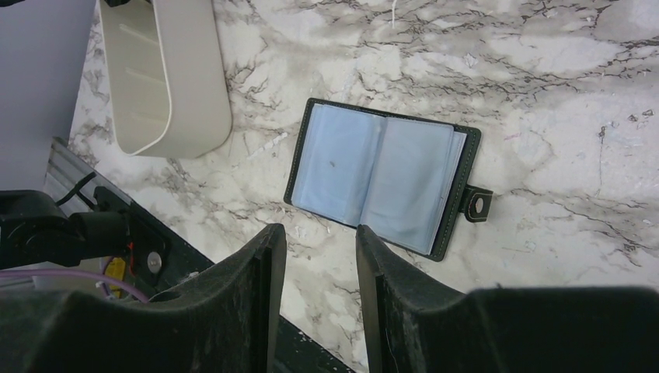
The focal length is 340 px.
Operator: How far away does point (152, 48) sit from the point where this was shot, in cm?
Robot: About 41.0 centimetres.
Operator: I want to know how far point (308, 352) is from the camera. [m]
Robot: Its depth is about 0.321 metres.
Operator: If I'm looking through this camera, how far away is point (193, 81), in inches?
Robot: It's about 13.3 inches away.
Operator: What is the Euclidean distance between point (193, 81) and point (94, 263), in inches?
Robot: I'd say 14.0 inches.
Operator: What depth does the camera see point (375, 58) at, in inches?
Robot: Depth: 11.4 inches.
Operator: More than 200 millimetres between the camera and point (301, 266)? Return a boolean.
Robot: true
